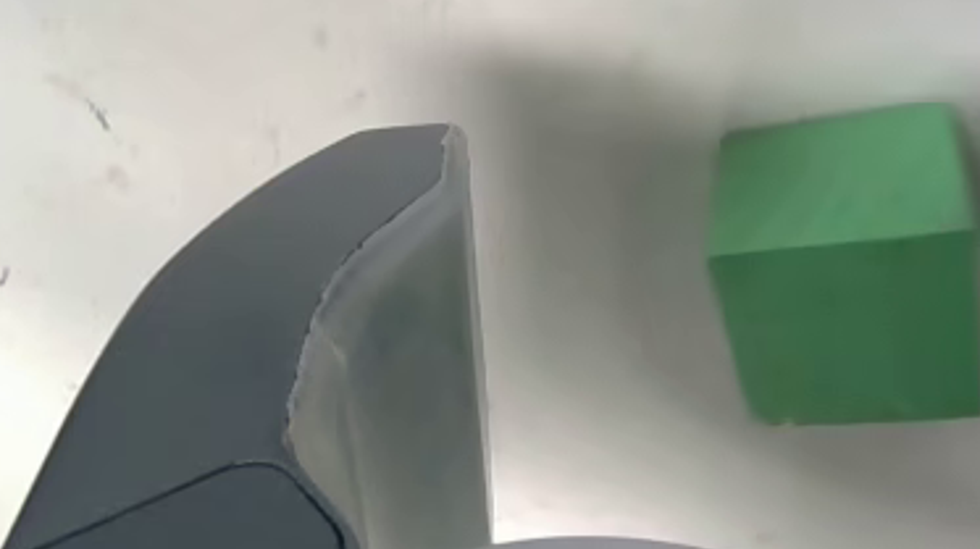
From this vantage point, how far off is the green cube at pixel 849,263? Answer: 16.1cm.
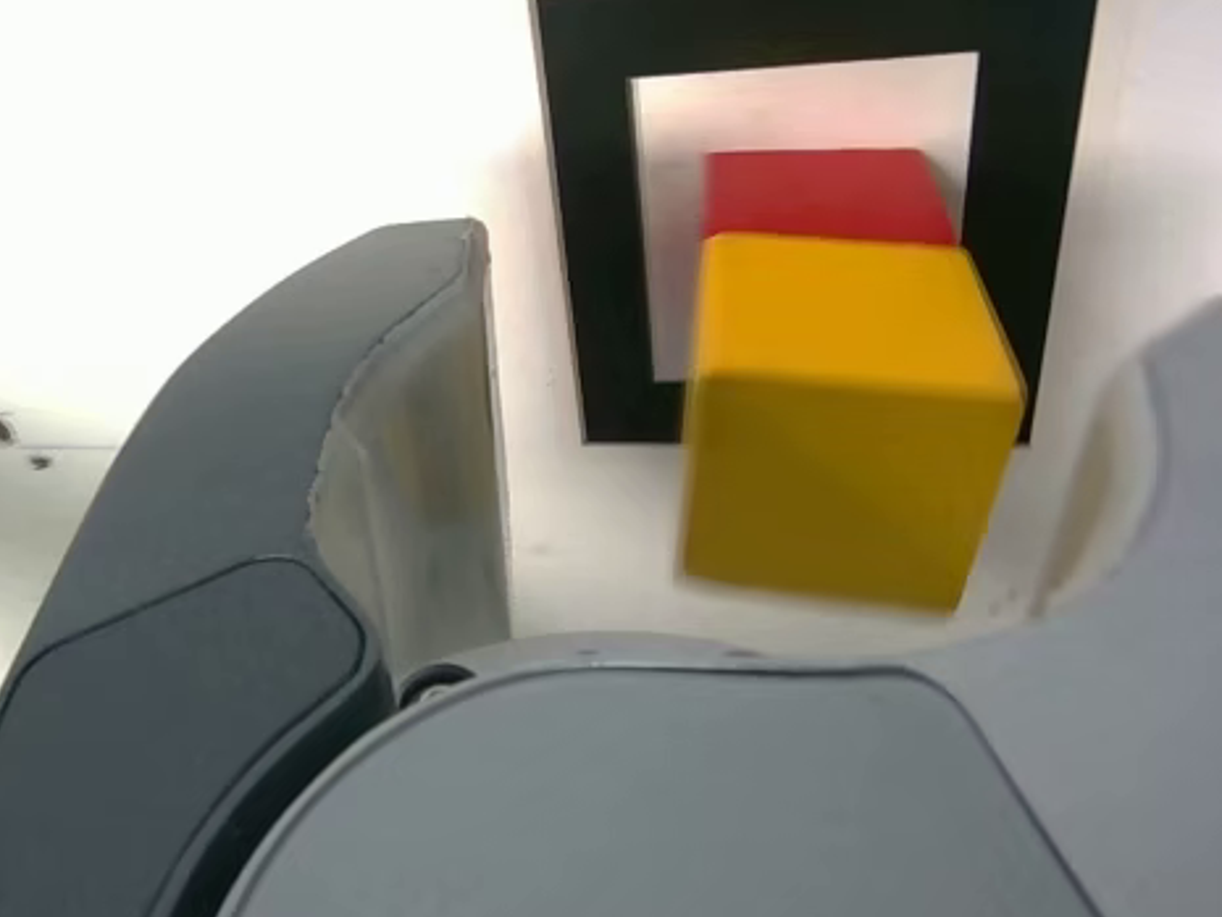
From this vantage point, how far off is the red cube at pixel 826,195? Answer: 18.0cm.
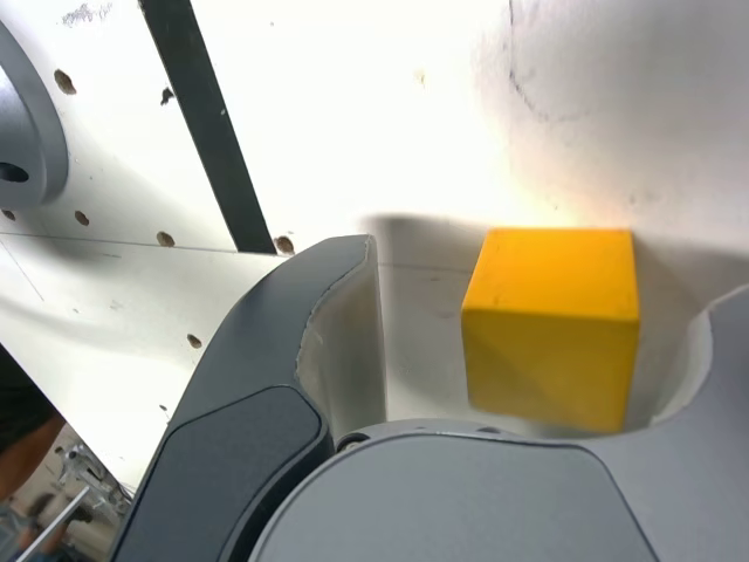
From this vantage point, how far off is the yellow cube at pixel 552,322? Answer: 10.7cm.
